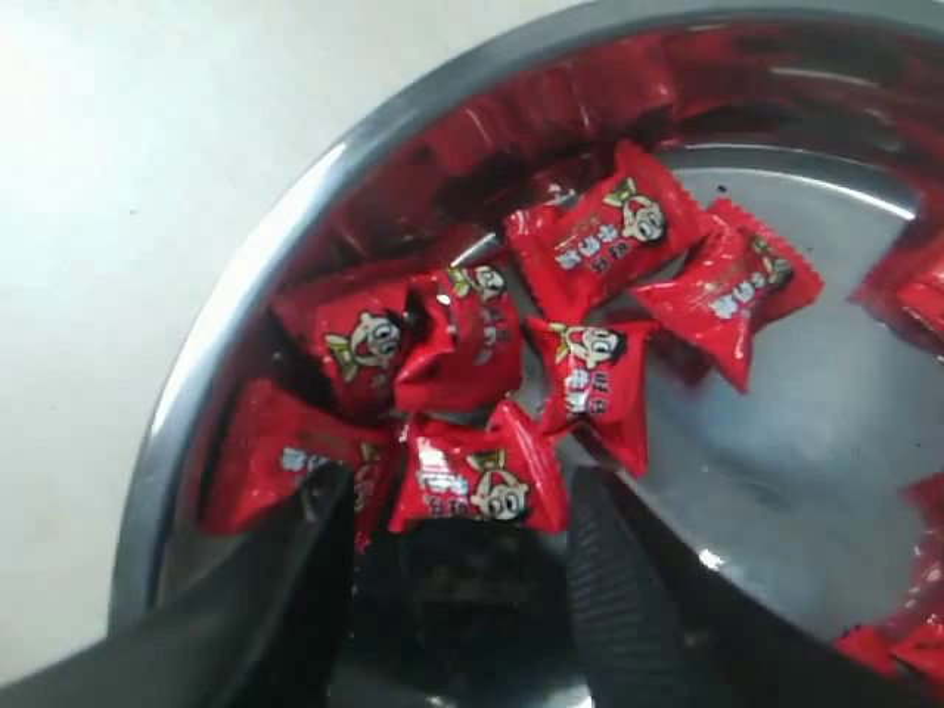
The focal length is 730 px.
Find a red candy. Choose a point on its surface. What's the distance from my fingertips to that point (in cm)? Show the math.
Where the fingertips would meet: pixel (466, 517), depth ~ 12.0 cm
Red candy: pixel (496, 472), depth ~ 14.7 cm
Forward = object depth - fingertip depth = 14.7 - 12.0 = 2.7 cm
Right of the fingertips ~ 0.6 cm
Down from the fingertips ~ -0.2 cm
Straight-line distance = sqrt(forward**2 + right**2 + down**2) = sqrt(2.7**2 + 0.6**2 + (-0.2)**2) = 2.8 cm
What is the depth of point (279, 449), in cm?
14.0
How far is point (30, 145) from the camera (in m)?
0.18
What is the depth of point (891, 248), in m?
0.17
